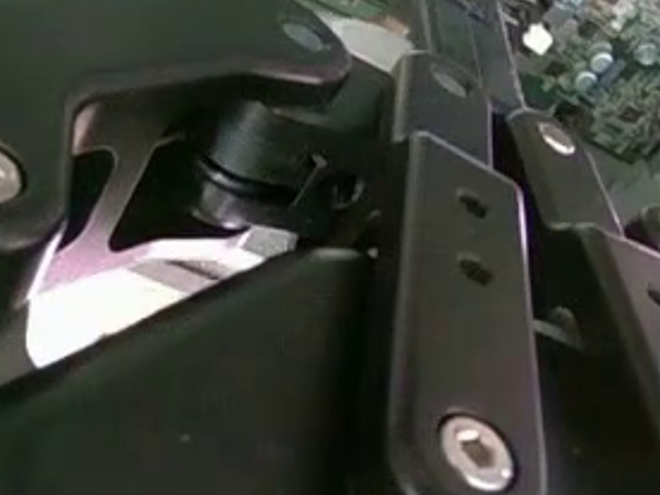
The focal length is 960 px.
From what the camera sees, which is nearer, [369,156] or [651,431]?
[651,431]

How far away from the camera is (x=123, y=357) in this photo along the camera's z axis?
0.209 feet

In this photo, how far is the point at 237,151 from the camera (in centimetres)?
10.6

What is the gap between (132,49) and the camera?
0.299ft

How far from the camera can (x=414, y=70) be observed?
10.8 centimetres

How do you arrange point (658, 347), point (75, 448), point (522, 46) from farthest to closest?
point (522, 46) → point (658, 347) → point (75, 448)

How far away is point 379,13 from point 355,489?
0.298 meters

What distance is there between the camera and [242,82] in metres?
0.100

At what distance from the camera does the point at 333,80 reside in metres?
0.106

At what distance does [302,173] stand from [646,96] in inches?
11.33

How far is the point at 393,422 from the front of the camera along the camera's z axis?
62mm

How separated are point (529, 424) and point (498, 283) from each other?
0.60 inches

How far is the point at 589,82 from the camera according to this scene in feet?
1.164

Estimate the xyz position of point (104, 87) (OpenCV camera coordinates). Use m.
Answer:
(-0.020, -0.014, 0.087)

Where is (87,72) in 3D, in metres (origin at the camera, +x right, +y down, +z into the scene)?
(-0.022, -0.015, 0.086)

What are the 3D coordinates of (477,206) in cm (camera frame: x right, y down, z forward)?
(1.3, -0.4, 8.8)

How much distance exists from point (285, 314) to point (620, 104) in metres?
0.320

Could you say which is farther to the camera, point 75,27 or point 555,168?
point 555,168

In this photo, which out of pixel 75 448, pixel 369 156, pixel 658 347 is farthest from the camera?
pixel 369 156

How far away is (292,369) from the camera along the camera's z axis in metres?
0.069

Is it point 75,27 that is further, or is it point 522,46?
point 522,46
